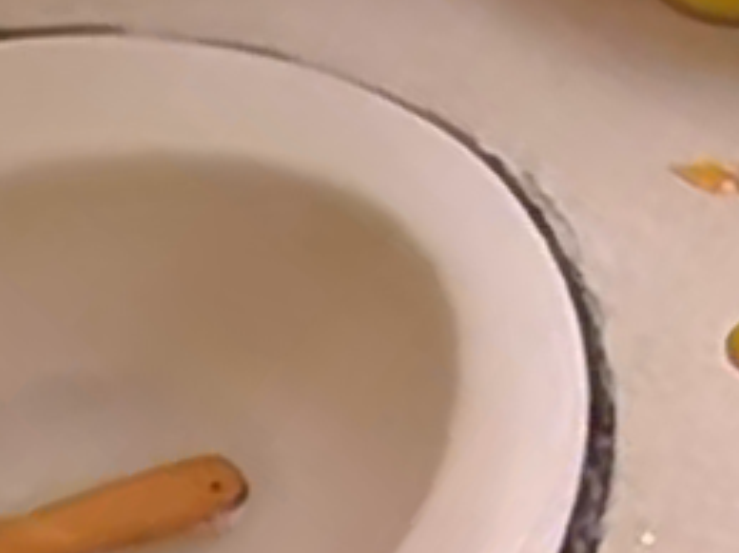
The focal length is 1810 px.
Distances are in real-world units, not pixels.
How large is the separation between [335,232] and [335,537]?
130 mm

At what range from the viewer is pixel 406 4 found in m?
0.867

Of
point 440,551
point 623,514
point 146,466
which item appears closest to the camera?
point 623,514

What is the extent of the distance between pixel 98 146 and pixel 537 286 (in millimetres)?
211

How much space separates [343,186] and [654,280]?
13.9cm

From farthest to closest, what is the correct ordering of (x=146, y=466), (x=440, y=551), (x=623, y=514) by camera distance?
(x=146, y=466) → (x=440, y=551) → (x=623, y=514)

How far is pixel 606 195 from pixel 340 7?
6.89 inches

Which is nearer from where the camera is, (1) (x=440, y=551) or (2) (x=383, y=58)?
(1) (x=440, y=551)

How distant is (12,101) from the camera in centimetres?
82.5

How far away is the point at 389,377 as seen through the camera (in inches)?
30.50

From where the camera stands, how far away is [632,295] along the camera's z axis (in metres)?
0.742

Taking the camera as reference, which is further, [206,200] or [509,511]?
[206,200]

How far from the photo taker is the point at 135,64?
0.836 metres

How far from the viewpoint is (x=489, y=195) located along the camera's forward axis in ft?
2.546

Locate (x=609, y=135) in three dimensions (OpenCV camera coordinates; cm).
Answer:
(10.7, -6.3, 80.6)

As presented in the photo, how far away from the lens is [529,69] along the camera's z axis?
0.835 m

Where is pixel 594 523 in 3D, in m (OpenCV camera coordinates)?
(0.082, 0.089, 0.658)

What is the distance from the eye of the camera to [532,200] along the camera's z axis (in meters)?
0.780

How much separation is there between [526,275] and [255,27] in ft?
0.701

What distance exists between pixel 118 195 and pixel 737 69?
29.5cm

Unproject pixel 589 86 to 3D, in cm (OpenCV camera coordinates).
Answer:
(10.2, -8.8, 83.5)

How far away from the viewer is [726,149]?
2.620 ft
